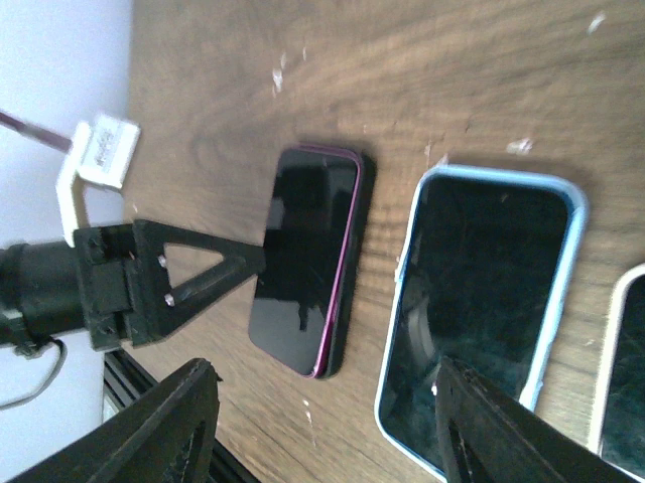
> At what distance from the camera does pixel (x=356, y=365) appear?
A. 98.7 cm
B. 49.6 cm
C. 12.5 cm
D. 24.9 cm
D
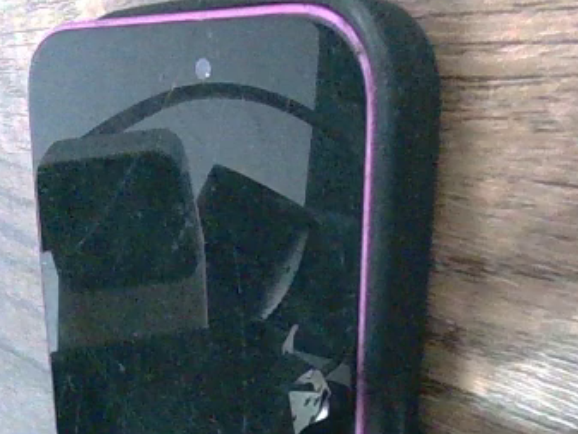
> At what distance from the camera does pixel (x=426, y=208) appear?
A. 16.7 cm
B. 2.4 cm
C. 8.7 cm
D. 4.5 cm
C
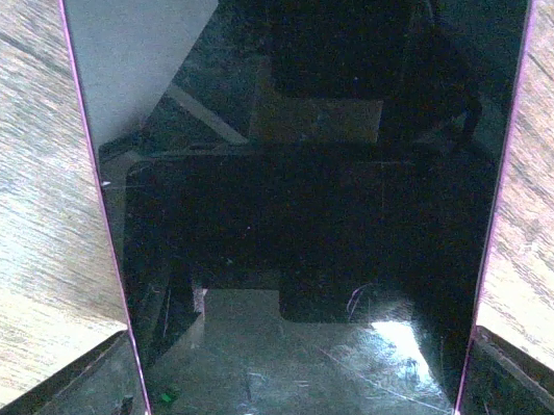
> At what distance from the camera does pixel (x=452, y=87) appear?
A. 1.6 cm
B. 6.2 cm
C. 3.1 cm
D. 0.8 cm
B
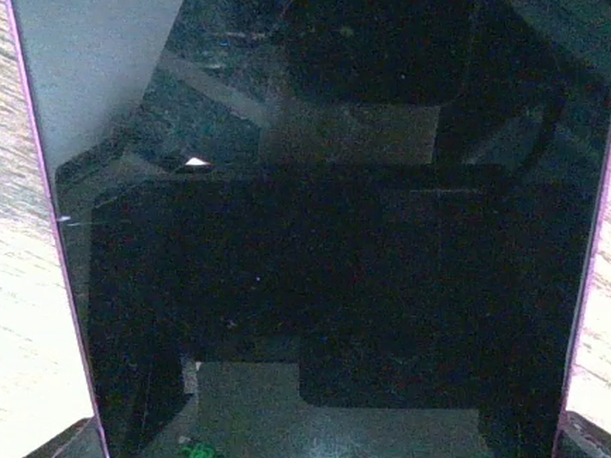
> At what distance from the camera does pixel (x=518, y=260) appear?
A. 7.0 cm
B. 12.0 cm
A
